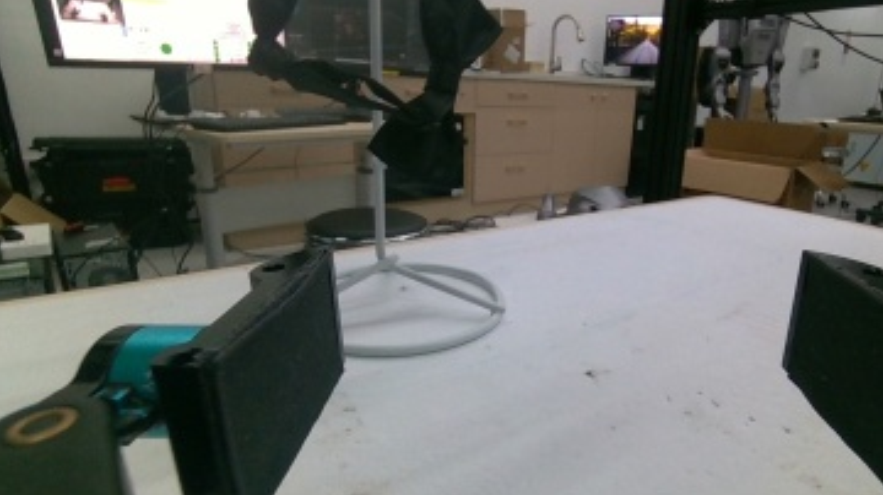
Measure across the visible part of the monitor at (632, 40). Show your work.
Real size ≈ 41.5 cm
Edges: (632, 15), (632, 74)
Size in the image = 74 - 15 = 59 px
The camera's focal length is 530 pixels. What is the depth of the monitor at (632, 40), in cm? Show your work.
Distance from the camera = focal length × real size / size in the image = 530 × 41.5 / 59 = 372.8 cm
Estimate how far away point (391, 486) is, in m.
0.185
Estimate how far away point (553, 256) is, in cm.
44.5
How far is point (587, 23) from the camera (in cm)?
378.1
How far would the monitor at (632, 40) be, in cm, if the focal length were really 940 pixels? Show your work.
Distance from the camera = focal length × real size / size in the image = 940 × 41.5 / 59 = 661.2 cm
